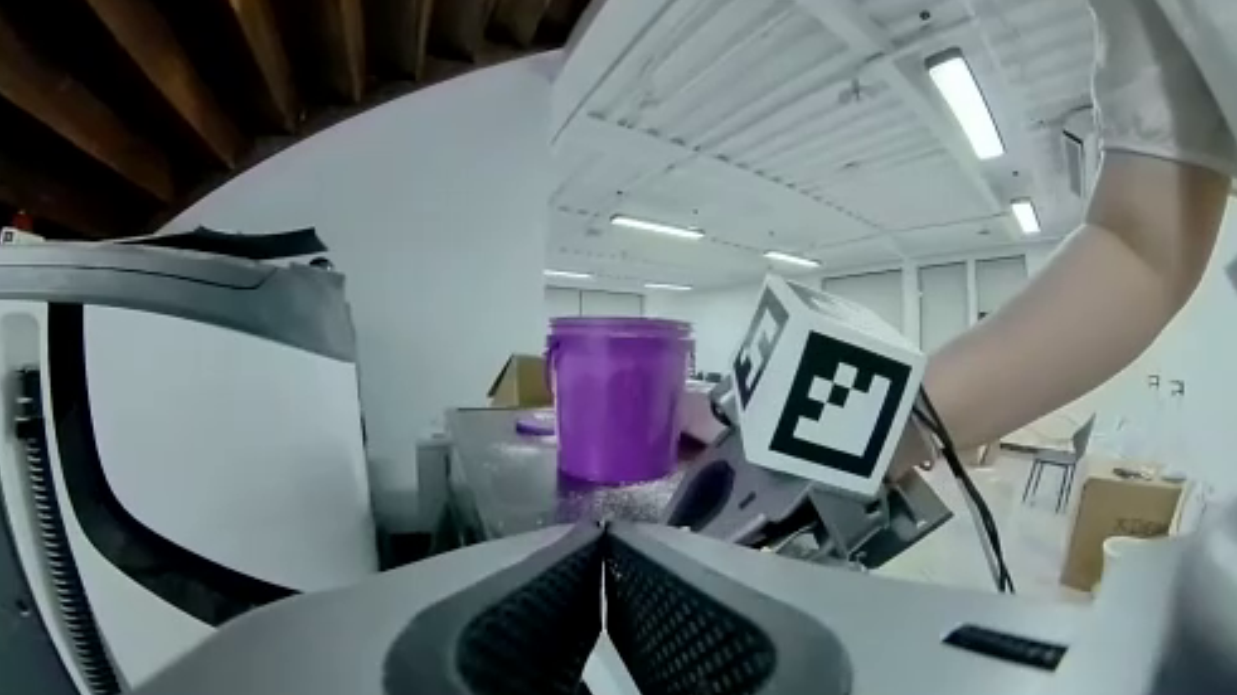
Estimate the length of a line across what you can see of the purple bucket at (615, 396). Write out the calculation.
True size ~ 13.3 cm
Edges: (555, 402), (681, 402)
Size in pixels = 681 - 555 = 126 px
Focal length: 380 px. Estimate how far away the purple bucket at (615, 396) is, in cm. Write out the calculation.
Depth = focal length * true size / size in pixels = 380 * 13.3 / 126 = 40.1 cm
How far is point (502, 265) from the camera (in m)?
1.732
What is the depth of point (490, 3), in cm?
116.8
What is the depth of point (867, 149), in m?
2.592
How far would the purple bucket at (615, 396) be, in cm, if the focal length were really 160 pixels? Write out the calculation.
Depth = focal length * true size / size in pixels = 160 * 13.3 / 126 = 16.9 cm
